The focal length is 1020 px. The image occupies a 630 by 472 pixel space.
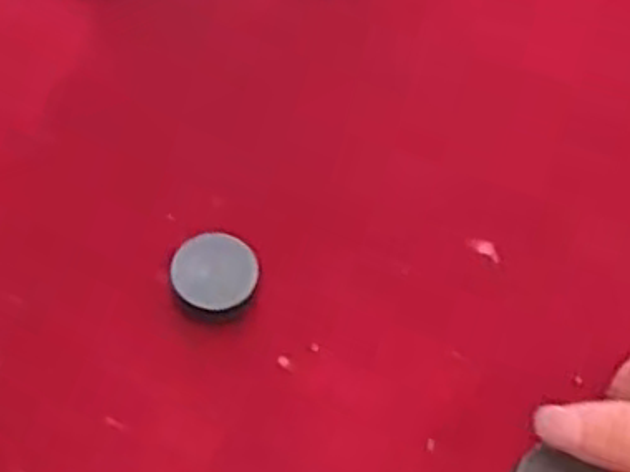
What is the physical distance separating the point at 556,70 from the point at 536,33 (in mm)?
22

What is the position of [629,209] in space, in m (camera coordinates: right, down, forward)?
(0.125, -0.010, 0.427)

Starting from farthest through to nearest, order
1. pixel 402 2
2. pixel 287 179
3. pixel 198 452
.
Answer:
pixel 402 2
pixel 287 179
pixel 198 452

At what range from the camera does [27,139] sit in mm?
426

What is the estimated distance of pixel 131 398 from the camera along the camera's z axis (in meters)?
0.37

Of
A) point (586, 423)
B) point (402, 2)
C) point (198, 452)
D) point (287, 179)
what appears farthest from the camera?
point (402, 2)

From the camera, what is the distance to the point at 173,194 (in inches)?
16.45

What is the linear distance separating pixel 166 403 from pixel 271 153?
0.12 m

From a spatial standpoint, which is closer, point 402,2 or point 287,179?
point 287,179

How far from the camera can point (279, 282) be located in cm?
39.4

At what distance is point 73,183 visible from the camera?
1.369ft

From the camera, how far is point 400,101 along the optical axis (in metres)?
0.45

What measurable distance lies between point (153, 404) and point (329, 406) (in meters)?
0.07

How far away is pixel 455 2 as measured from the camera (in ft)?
1.57

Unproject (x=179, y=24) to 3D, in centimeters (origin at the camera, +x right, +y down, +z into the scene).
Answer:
(-6.1, -9.6, 46.2)

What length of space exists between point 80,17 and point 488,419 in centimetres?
25.7

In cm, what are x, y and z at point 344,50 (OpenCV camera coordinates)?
(1.2, -8.2, 46.0)

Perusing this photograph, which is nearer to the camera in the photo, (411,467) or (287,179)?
(411,467)

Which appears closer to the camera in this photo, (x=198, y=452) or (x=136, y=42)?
(x=198, y=452)

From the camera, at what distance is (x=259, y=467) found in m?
0.36

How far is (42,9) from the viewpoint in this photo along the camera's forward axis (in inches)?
18.43

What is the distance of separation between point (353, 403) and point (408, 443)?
2.4cm

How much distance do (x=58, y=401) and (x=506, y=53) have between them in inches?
9.76
